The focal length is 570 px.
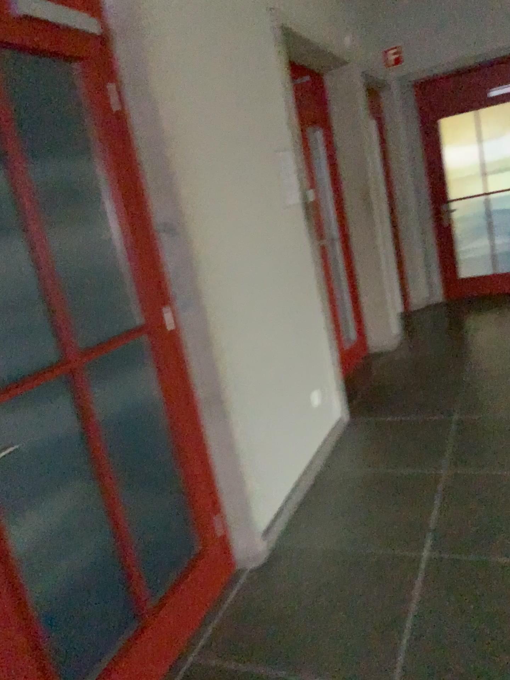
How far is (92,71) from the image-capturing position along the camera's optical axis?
1.84m

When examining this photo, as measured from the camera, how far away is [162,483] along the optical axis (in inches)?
80.3

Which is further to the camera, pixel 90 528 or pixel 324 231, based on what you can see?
pixel 324 231

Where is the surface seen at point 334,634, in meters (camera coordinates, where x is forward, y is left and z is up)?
(1.91, -0.27, -1.01)

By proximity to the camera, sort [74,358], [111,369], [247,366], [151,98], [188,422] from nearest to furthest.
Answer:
[74,358] < [111,369] < [151,98] < [188,422] < [247,366]

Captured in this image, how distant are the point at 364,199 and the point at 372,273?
64cm

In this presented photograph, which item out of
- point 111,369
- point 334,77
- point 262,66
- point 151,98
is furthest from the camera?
point 334,77

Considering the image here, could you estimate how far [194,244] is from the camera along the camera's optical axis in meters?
2.24

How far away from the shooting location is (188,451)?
2.17 metres

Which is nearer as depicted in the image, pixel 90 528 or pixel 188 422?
pixel 90 528

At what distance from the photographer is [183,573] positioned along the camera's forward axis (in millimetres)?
2078

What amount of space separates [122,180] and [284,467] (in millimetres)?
1595

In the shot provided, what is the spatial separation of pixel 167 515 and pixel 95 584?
1.97 feet

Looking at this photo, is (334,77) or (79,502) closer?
(79,502)

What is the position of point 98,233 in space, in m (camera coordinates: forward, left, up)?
(2.04, 0.56, 0.35)

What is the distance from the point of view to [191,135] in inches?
91.1

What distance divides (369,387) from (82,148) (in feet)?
9.15

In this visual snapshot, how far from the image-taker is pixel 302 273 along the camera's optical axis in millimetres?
3324

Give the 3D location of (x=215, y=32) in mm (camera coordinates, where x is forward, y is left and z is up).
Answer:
(2590, 175, 1367)

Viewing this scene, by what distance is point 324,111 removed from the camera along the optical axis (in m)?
4.64

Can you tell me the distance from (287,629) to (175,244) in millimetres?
1424

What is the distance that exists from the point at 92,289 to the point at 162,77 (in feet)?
2.84

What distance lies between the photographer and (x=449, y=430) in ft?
10.7
